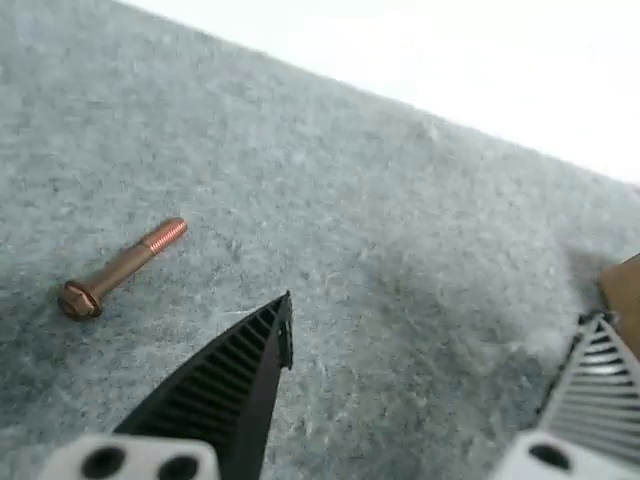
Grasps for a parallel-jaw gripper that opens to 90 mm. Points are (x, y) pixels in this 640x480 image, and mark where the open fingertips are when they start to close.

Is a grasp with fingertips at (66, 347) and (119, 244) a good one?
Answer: No

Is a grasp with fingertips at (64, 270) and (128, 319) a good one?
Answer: Yes

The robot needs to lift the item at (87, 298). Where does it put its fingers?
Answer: [[57, 328], [194, 220]]

